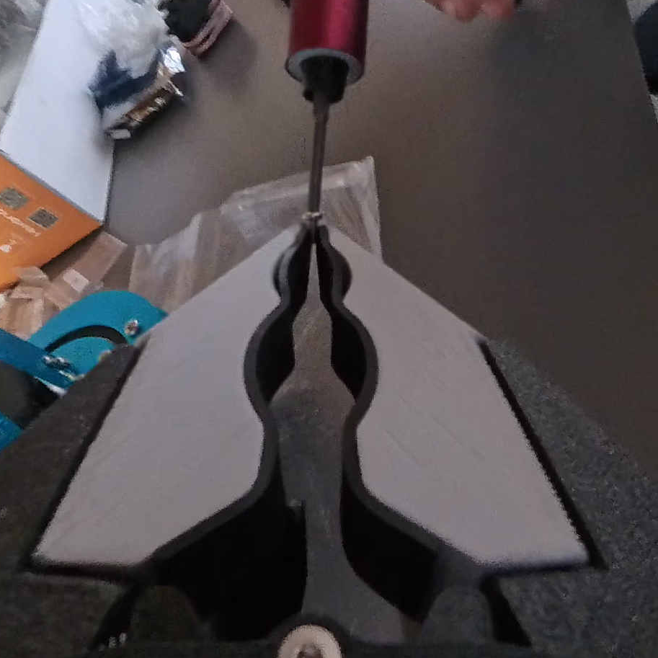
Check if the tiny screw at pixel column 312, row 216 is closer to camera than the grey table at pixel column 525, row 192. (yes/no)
yes
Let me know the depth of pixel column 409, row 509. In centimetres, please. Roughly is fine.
7 centimetres
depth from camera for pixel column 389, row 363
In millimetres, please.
92 millimetres
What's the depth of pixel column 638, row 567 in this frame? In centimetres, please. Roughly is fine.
7 centimetres
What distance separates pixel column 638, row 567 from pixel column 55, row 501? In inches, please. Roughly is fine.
3 inches
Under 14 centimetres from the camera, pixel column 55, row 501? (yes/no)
yes
